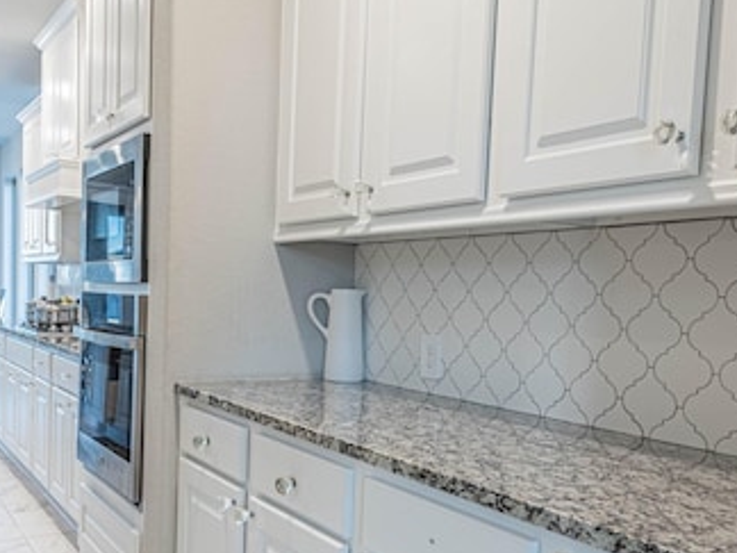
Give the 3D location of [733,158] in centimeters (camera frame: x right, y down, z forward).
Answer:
(55, -18, 116)

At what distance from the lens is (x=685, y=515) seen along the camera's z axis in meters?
0.98

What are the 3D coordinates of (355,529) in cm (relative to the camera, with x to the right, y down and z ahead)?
(-2, 49, 140)

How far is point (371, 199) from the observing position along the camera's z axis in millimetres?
1880

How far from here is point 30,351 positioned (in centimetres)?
385

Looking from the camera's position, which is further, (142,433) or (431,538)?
(142,433)

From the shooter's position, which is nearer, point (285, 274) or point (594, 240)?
point (594, 240)

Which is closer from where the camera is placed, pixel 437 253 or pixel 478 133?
pixel 478 133

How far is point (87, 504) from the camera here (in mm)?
2741

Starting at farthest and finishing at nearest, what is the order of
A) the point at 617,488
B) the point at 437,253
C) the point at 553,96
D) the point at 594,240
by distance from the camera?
the point at 437,253 > the point at 594,240 > the point at 553,96 > the point at 617,488

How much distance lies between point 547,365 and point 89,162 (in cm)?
184

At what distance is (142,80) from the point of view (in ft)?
7.65

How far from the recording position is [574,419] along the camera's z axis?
1676 mm

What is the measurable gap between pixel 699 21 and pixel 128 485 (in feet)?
6.50

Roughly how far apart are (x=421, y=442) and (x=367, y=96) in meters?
0.92

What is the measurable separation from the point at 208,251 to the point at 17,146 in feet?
19.5

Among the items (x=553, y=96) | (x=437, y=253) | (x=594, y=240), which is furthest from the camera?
(x=437, y=253)

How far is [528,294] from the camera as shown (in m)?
1.82

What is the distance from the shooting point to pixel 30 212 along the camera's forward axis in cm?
528

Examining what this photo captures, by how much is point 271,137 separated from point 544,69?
1.06 meters

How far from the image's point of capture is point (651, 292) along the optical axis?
1.56 meters

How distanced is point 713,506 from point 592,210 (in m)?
0.56

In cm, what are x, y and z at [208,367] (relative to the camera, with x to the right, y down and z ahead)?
(-48, 27, 219)
